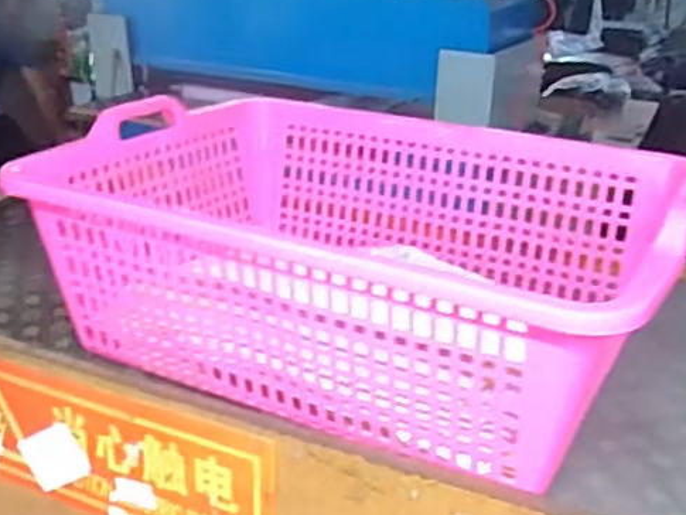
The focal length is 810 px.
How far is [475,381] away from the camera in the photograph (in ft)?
1.681

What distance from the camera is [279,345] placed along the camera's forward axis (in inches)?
23.26

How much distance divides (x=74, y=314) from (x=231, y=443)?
0.185 m

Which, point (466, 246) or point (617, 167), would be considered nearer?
point (617, 167)

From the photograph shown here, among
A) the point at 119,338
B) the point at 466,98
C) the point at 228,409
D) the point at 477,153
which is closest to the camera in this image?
the point at 228,409

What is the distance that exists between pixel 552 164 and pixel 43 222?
468mm

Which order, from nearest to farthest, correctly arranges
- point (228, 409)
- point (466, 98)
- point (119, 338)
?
point (228, 409) < point (119, 338) < point (466, 98)

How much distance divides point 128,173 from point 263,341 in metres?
0.262

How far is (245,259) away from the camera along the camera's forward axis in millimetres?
562

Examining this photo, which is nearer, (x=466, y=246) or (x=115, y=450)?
(x=115, y=450)

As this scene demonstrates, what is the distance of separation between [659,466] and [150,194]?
1.671ft

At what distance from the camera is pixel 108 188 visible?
2.446 ft

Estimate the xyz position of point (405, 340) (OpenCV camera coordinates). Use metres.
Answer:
(0.040, 0.053, 0.522)

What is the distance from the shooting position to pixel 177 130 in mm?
824

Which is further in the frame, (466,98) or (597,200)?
(466,98)

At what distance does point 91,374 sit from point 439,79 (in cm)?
226.9

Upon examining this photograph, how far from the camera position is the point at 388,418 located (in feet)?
1.851

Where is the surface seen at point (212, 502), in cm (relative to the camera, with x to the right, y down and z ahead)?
(-10.3, 19.4, 64.4)

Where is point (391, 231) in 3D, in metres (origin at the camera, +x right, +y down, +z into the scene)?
(0.052, -0.029, 0.884)

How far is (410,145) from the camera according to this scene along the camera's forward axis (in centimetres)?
86.8

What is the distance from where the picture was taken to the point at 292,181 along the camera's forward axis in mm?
934

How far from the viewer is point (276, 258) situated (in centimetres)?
54.7

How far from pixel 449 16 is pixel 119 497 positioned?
2.417 metres
